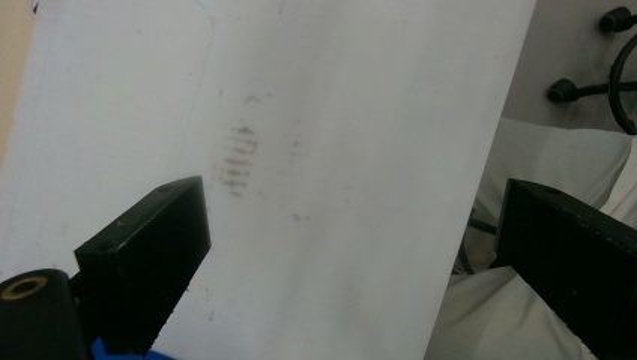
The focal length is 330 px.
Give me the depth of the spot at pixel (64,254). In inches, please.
Close to 14.2in.
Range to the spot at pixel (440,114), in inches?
Approximately 12.6in.
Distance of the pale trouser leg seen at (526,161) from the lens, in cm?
Looks like 43.4cm.
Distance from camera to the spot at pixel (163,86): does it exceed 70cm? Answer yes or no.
No.
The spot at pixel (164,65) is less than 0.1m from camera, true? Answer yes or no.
No.
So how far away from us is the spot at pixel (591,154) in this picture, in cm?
It's 41.5cm away.
